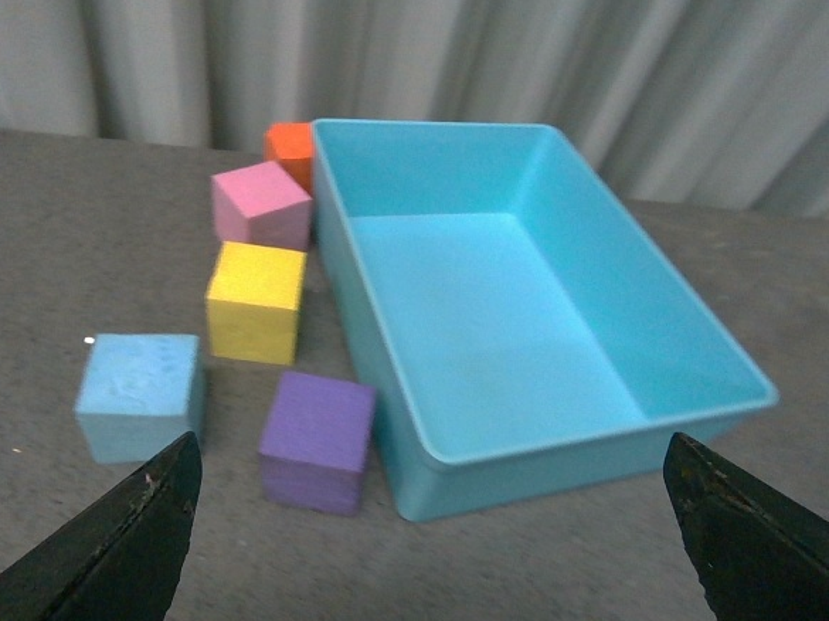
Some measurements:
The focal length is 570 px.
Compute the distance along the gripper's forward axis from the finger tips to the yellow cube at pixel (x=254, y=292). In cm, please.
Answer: Roughly 25.5 cm.
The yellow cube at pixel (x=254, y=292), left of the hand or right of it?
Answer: I'd say left.
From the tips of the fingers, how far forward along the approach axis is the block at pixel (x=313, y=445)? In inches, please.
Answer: 6.2 in or so.
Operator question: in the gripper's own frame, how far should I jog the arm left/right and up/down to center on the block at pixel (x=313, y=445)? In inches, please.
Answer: In the gripper's own frame, pointing the fingers straight at the block at pixel (x=313, y=445) calls for a shift of 1.7 in to the left and 5.7 in down.
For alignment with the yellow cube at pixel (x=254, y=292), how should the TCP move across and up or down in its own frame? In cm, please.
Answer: Move 8.9 cm to the left and 10.0 cm down.
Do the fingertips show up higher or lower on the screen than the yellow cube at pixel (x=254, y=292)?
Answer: The fingertips are lower in the image.
